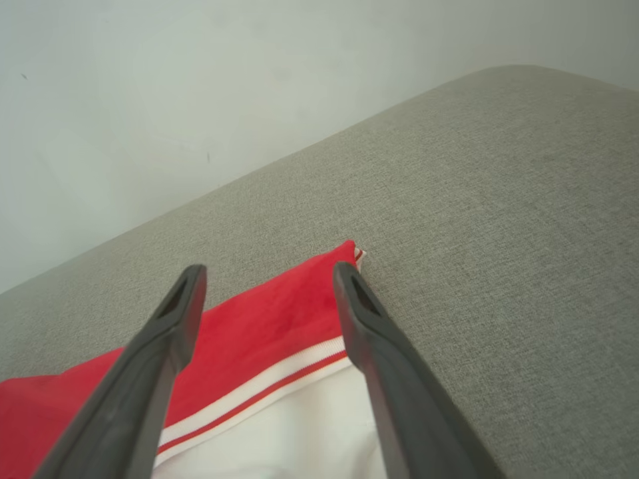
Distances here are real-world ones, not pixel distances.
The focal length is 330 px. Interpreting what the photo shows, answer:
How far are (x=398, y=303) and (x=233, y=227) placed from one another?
6.32 inches

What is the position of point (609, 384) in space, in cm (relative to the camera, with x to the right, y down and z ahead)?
(11.7, 5.9, 14.0)

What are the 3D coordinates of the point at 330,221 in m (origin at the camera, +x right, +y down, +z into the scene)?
(0.008, -0.014, 0.255)

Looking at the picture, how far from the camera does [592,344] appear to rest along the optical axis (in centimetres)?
15.1

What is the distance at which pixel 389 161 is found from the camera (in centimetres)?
29.4

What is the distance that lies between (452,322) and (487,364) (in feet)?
0.08

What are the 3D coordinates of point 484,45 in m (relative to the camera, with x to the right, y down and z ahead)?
(0.235, -0.276, 0.484)

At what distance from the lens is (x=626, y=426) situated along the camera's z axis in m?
0.13

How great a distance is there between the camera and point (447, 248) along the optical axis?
0.20m

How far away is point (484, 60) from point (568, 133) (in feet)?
1.00

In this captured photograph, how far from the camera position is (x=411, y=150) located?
0.30 metres

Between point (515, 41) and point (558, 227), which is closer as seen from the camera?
point (558, 227)

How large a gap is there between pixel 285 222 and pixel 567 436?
206mm

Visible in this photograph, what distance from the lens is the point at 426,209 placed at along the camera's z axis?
23.4cm

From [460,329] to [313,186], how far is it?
0.582ft

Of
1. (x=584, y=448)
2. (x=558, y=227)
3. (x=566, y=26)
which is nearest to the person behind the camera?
(x=584, y=448)

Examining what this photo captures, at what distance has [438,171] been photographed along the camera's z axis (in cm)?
26.3

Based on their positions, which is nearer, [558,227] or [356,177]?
[558,227]

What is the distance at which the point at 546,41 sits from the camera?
0.49 meters

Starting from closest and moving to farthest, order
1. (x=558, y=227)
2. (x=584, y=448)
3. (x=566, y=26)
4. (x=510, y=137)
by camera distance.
(x=584, y=448), (x=558, y=227), (x=510, y=137), (x=566, y=26)

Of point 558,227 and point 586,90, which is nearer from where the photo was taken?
point 558,227

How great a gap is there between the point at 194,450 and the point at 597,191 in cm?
26.8

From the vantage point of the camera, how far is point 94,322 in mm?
253
